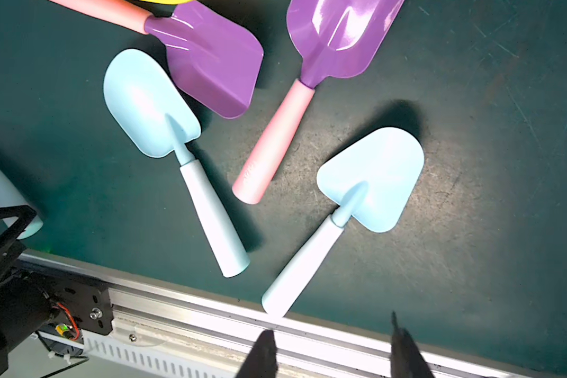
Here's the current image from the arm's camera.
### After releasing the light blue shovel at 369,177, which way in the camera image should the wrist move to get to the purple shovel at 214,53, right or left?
Left.

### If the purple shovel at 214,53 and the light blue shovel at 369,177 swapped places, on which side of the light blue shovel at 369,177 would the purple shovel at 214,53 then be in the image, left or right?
Right.

